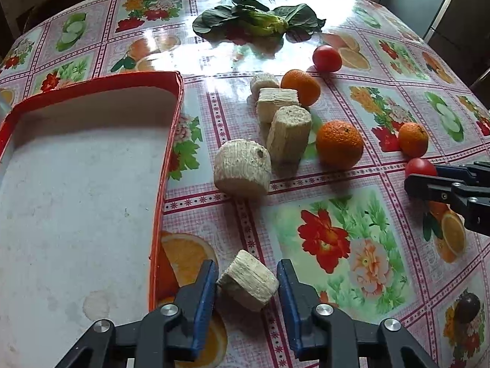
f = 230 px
From the image, the width of the pale cut chunk at [248, 286] is estimated at 1.0 inches.
Relative to the camera, the red tray at [70, 201] sits at a depth of 5.2 inches.
From the viewpoint of this photo, the pale cut chunk at [248, 286] is 4.1 inches away.
